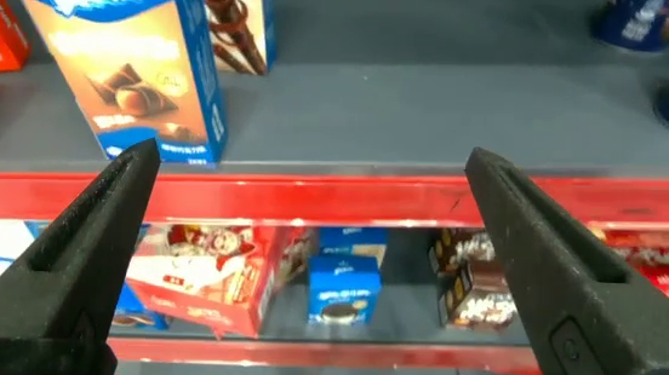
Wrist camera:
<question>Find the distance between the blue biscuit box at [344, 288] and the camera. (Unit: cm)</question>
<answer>Approximately 54.5cm</answer>
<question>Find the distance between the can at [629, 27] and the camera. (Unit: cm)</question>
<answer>Approximately 36.9cm</answer>
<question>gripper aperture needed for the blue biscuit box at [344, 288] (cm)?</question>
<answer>Approximately 9.7cm</answer>
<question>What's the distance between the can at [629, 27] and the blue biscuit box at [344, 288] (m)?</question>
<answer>Approximately 0.416m</answer>
